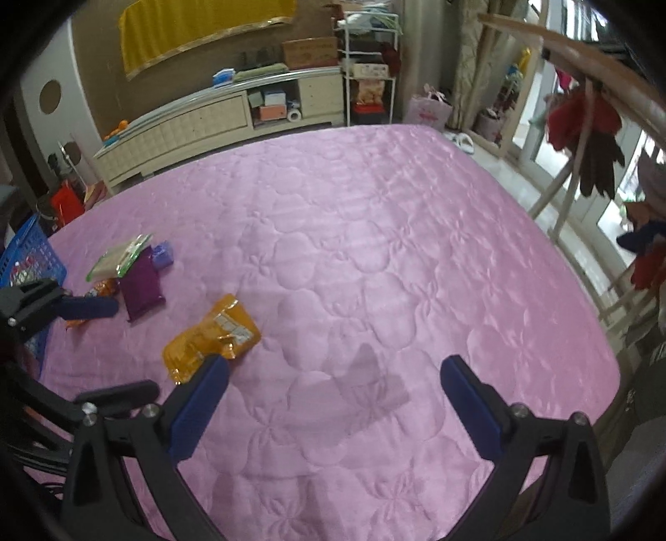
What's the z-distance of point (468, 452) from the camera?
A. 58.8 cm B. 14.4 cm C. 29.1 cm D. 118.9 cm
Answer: B. 14.4 cm
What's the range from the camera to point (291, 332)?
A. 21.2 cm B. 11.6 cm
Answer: A. 21.2 cm
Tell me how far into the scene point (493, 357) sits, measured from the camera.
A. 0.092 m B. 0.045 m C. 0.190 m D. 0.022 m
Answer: C. 0.190 m
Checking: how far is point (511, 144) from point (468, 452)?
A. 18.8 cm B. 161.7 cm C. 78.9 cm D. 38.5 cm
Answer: B. 161.7 cm
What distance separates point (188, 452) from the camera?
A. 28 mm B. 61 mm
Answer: B. 61 mm
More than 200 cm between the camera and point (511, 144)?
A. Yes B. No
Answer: B. No
